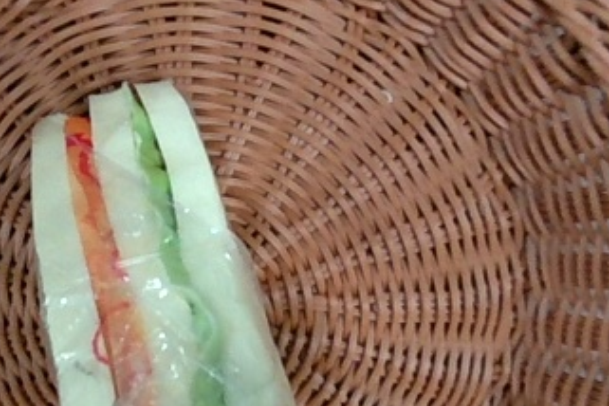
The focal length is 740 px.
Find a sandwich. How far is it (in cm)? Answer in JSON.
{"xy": [177, 401], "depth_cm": 15.8}
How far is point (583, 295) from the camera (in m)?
0.22
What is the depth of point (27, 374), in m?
0.25
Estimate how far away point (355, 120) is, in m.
0.23
